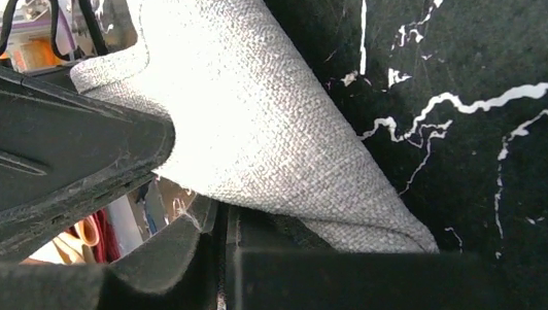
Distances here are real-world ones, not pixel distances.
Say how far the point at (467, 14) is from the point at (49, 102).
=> 0.11 m
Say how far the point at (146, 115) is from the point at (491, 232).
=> 0.09 m
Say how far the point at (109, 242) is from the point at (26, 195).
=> 0.56 m
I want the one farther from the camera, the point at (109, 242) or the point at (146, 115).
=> the point at (109, 242)
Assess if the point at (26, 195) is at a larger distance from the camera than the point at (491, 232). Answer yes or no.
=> yes
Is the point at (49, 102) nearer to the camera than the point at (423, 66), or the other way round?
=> the point at (423, 66)
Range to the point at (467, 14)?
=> 0.08 m
